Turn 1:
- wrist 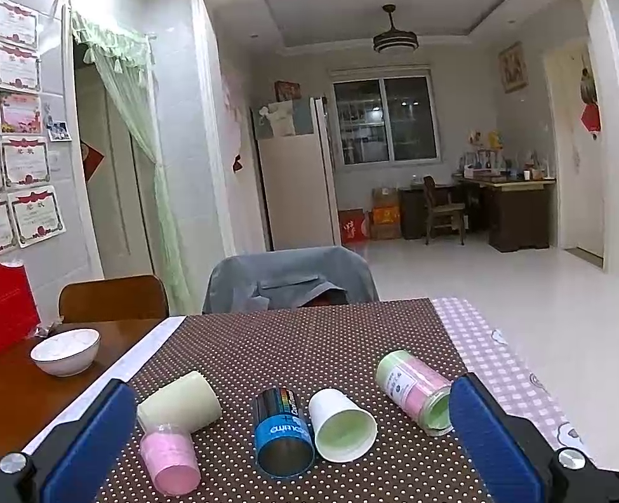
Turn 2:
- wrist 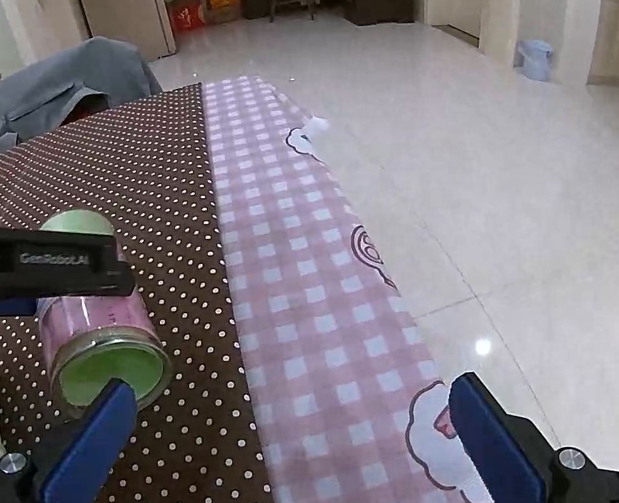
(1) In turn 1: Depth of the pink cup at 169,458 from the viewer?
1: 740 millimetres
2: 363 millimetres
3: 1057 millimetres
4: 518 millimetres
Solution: 2: 363 millimetres
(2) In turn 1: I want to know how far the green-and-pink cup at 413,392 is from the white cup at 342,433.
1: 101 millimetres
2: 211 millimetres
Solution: 1: 101 millimetres
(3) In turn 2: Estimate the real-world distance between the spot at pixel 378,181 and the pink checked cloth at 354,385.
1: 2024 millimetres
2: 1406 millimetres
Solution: 2: 1406 millimetres
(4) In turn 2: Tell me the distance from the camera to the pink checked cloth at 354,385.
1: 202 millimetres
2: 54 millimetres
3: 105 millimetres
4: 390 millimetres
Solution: 1: 202 millimetres
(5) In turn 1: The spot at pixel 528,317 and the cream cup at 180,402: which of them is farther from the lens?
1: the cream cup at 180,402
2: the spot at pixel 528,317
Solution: 2: the spot at pixel 528,317
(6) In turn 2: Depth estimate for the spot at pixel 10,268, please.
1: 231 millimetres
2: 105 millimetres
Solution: 2: 105 millimetres
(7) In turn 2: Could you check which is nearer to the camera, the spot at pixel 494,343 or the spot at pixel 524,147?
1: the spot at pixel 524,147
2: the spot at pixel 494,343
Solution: 2: the spot at pixel 494,343
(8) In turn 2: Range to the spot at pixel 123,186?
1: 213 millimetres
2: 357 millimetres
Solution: 2: 357 millimetres
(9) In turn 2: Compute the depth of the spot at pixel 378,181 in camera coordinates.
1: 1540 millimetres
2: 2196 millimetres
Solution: 1: 1540 millimetres
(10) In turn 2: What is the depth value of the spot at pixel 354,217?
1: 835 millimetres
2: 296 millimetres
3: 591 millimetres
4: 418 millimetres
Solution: 2: 296 millimetres
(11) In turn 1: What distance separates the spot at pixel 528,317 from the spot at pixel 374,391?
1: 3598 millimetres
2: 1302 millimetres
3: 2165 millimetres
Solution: 3: 2165 millimetres
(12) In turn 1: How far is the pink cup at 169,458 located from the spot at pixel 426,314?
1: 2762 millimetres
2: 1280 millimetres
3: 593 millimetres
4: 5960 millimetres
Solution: 3: 593 millimetres
